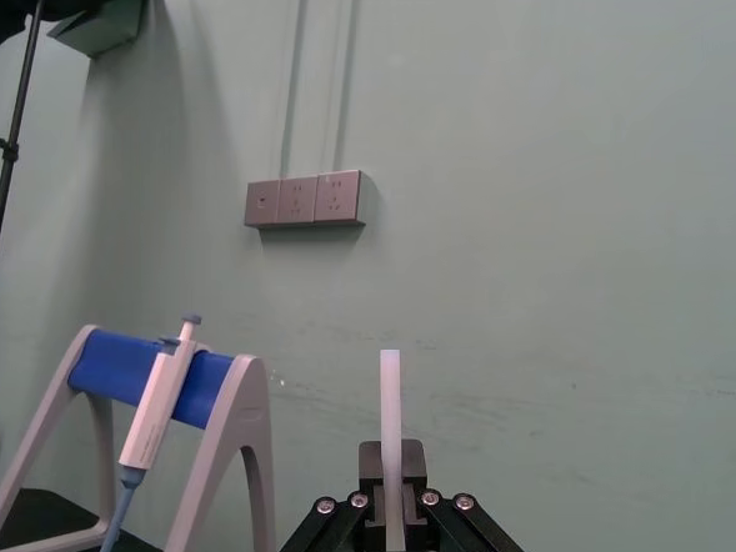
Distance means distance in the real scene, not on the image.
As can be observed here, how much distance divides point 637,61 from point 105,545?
0.822 meters

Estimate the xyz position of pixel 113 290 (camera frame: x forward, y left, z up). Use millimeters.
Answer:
(1231, 646, -36)

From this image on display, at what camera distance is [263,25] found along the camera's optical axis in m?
1.071

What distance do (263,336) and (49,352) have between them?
0.814 metres

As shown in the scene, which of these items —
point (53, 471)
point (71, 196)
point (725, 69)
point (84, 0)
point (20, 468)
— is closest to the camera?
point (20, 468)

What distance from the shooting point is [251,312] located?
96.0 cm

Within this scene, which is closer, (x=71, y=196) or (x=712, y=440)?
(x=712, y=440)

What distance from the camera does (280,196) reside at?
0.916 m

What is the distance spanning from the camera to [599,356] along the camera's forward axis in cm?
63.1

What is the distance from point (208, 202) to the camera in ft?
3.548

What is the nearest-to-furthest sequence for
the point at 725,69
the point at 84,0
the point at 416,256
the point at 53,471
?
the point at 725,69 < the point at 416,256 < the point at 84,0 < the point at 53,471

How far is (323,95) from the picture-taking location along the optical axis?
37.28 inches

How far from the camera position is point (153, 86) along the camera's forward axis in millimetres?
1269

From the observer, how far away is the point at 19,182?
5.299 ft

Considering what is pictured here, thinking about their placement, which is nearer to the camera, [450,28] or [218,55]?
[450,28]

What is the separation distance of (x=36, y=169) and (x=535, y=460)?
1689 mm

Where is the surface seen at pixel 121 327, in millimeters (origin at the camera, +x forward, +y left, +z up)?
(1186, 601, -127)

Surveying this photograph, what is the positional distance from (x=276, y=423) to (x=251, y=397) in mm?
474

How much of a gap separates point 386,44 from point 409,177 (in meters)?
0.265

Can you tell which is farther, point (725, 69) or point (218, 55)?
point (218, 55)

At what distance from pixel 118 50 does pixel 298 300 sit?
40.79 inches

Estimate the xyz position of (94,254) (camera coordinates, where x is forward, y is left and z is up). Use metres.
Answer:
(1.304, 0.736, 0.059)

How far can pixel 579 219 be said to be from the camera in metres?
0.669
